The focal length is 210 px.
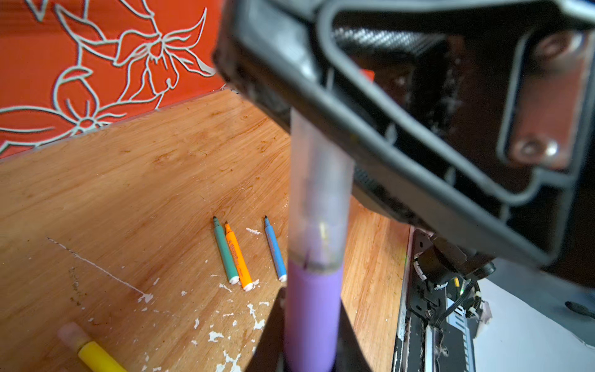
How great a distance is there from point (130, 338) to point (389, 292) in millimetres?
396

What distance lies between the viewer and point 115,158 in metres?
0.425

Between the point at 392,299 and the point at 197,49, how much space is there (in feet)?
2.546

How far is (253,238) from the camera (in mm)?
389

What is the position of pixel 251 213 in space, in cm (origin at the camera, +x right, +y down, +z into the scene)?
(-10.4, 6.5, 42.4)

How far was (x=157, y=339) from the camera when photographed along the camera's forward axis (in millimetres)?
263

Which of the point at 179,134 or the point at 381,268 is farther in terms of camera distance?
the point at 179,134

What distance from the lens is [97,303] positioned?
0.271 meters

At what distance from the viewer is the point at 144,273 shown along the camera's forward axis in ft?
1.006

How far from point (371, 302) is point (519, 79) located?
0.397 metres

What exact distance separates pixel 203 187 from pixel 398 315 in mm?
434

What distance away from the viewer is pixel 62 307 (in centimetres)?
26.0

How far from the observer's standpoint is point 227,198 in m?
0.433

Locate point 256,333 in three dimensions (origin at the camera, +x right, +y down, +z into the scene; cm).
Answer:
(-6.6, 20.4, 29.4)

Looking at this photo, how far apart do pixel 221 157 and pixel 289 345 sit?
496 mm

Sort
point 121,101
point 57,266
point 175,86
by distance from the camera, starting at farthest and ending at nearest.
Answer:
point 175,86, point 121,101, point 57,266

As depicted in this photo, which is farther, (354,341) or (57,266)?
(57,266)

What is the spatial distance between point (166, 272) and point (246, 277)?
118mm

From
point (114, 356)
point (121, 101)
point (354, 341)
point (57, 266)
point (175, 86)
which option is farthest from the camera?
point (175, 86)

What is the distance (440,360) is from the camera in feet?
1.097

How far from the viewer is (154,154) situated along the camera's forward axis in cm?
45.9

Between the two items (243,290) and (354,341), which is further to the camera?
(243,290)

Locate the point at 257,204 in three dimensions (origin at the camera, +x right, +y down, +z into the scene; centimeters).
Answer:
(-9.6, 5.1, 44.4)
